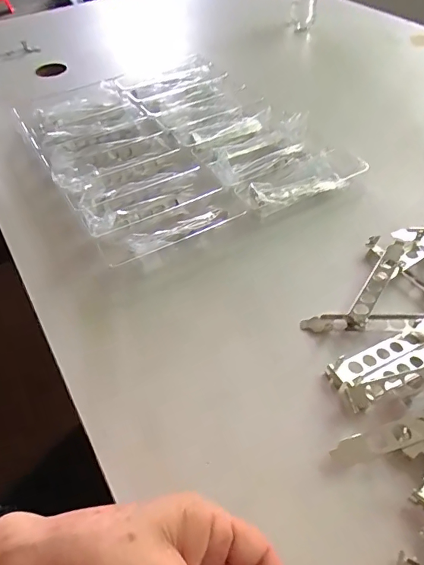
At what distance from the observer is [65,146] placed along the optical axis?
22.82 inches

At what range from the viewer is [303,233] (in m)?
0.492

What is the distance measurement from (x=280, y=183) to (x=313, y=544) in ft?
1.212

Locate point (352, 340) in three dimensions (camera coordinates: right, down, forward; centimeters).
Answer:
(12.6, 5.2, 38.7)

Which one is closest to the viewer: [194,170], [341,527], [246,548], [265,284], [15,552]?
[15,552]

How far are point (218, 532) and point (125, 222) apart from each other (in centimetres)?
32.6

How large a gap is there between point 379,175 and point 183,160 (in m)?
0.247

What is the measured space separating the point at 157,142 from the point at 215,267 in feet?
0.735

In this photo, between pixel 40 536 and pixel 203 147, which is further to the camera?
pixel 203 147

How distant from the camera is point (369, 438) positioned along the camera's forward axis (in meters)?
0.320

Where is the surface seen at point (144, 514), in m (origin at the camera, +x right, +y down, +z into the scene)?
(-0.035, 0.121, 0.226)

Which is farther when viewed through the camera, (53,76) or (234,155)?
(53,76)

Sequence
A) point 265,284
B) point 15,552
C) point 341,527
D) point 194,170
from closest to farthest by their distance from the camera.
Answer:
point 15,552 → point 341,527 → point 265,284 → point 194,170

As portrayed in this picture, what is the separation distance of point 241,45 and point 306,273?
657mm

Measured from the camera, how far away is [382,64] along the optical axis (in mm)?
880

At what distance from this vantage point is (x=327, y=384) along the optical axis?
361 millimetres

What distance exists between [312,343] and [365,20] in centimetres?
75.8

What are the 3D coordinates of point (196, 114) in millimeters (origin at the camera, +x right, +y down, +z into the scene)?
(-22, -236, 606)

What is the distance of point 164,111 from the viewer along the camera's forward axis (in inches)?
23.81

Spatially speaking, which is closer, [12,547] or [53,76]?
[12,547]

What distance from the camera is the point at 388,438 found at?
31.8cm

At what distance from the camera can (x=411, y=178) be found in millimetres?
524

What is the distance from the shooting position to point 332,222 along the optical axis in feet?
1.635
